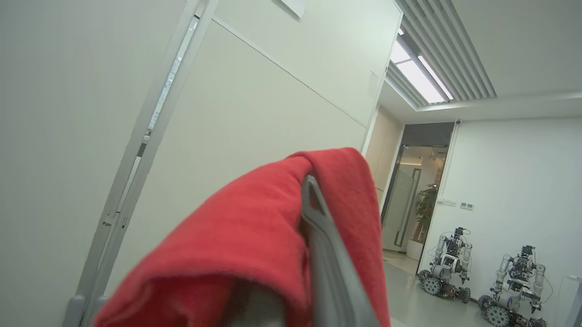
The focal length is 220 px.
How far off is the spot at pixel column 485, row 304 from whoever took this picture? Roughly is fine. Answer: 246 centimetres
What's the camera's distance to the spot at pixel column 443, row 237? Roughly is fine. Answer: 311 centimetres
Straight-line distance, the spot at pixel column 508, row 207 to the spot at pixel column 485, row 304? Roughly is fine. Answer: 126 centimetres
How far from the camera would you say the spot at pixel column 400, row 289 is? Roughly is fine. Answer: 261 centimetres
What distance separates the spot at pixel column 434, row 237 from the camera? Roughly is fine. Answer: 336 centimetres
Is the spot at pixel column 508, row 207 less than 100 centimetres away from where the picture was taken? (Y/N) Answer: N
